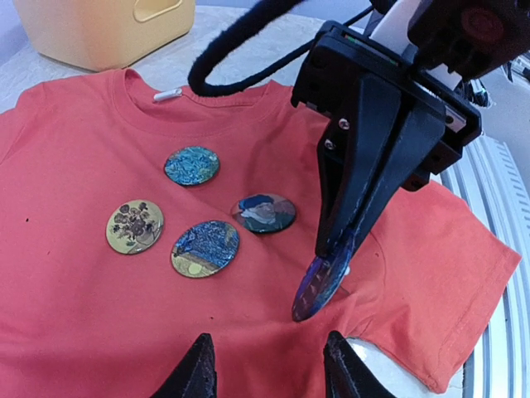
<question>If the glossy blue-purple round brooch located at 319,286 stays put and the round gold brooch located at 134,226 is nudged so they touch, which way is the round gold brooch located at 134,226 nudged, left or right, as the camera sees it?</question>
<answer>right</answer>
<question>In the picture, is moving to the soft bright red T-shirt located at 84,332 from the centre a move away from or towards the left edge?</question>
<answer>towards</answer>
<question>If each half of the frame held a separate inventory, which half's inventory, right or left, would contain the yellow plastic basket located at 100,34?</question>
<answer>left</answer>
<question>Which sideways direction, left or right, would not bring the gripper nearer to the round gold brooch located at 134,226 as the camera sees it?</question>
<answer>right</answer>
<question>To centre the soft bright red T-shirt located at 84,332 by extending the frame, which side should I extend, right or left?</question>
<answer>left</answer>
